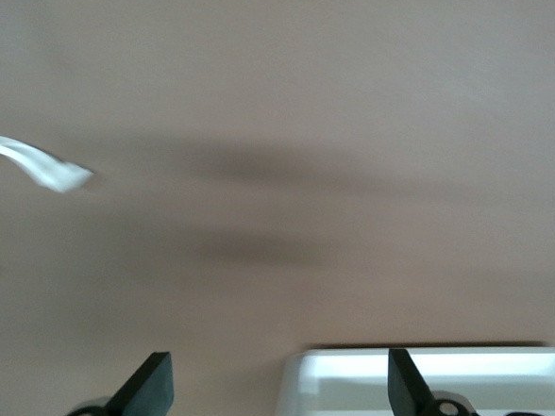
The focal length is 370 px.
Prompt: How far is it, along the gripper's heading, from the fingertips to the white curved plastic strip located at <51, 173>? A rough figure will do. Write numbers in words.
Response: Nineteen centimetres.

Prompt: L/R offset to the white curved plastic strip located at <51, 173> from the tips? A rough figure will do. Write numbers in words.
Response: Twenty-three centimetres left.

